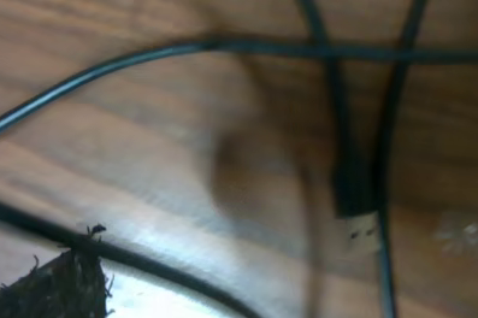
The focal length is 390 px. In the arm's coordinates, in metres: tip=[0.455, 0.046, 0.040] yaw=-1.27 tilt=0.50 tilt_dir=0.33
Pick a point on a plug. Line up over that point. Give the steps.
Plug: at (354, 188)
Spot straight below the gripper: (286, 230)
Offset right in the picture ~ 0.025 m
Offset up in the picture ~ 0.015 m
Picture right, in the arm's axes = (cos(yaw), sin(yaw)) = (cos(-1.27), sin(-1.27)) = (0.296, -0.955)
Picture up, in the arm's axes = (-sin(yaw), cos(yaw)) = (0.955, 0.296)
Move = offset right * picture right + offset up * picture up = 0.025 * (0.296, -0.955) + 0.015 * (0.955, 0.296) = (0.022, -0.019) m
Goal = tip + move = (0.455, 0.046) + (0.022, -0.019) = (0.477, 0.027) m
Length of the move = sqrt(0.022**2 + (-0.019)**2) = 0.029 m
Lined up to begin with (within 0.02 m)? 0.029 >= 0.02, so no
